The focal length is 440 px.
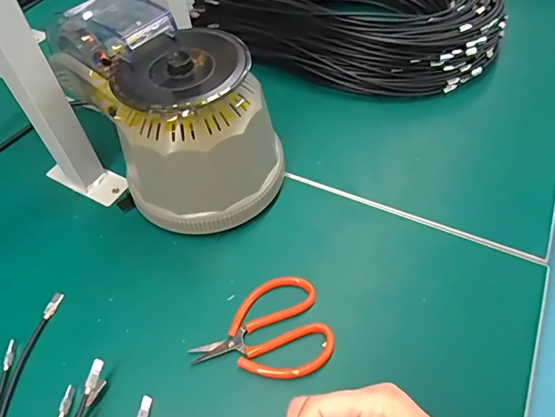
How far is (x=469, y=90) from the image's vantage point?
1.755 ft

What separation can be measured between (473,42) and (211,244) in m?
0.390

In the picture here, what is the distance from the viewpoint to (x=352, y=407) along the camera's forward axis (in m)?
0.234

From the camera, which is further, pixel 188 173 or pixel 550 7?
pixel 550 7

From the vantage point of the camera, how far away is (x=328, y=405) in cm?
23.4

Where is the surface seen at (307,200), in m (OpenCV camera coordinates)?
(0.030, -0.008, 0.449)

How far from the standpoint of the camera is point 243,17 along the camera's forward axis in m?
0.599

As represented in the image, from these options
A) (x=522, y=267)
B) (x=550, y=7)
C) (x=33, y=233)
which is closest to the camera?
(x=522, y=267)

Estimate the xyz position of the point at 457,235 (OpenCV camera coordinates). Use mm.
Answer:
(169, 25, 421)

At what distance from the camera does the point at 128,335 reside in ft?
1.257

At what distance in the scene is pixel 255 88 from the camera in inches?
15.68

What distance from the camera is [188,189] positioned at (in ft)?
1.278

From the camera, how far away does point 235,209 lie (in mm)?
420

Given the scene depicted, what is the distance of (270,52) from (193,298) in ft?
1.151

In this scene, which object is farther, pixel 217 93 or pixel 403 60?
pixel 403 60

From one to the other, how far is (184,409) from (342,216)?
0.730 ft

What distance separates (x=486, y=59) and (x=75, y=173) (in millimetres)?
506

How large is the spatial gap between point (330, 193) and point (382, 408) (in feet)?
0.833

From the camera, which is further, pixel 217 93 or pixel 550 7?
pixel 550 7

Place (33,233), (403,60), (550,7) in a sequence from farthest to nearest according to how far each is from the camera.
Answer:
1. (550,7)
2. (403,60)
3. (33,233)

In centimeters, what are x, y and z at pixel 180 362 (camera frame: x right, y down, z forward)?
(-7.9, 12.5, 36.4)

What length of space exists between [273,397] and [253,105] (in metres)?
0.244

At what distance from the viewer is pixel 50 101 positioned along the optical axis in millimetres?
391
